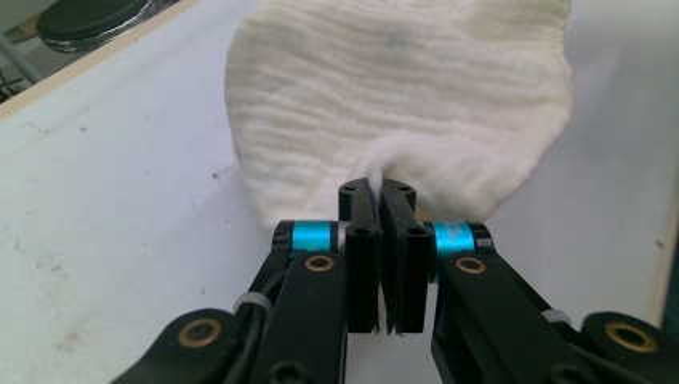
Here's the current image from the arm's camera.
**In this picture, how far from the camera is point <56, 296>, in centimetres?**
Roughly 21.0 centimetres

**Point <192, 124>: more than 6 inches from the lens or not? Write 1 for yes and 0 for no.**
1

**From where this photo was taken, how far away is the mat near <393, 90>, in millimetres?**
Roughly 165 millimetres

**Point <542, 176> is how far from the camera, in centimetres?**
Roughly 22.1 centimetres

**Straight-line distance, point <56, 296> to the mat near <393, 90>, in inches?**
Roughly 9.1 inches

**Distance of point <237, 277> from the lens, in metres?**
Roughly 0.204 metres

